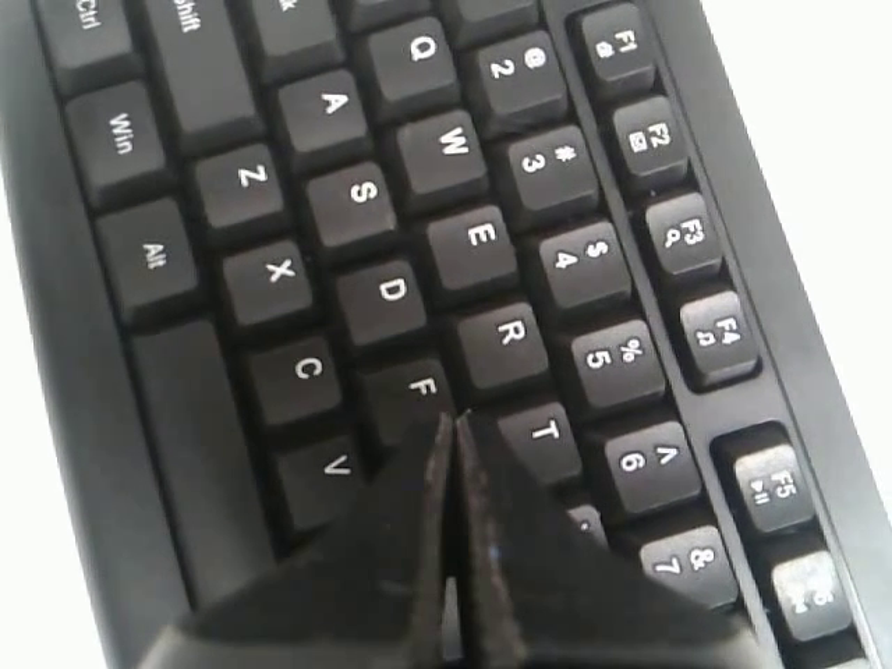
Lining up the fingers on the keyboard at pixel x=317, y=226 means moving them 2.5 cm to the left and 4.3 cm up.
The approach depth from the fingertips to the keyboard at pixel x=317, y=226 is about 2.4 cm.
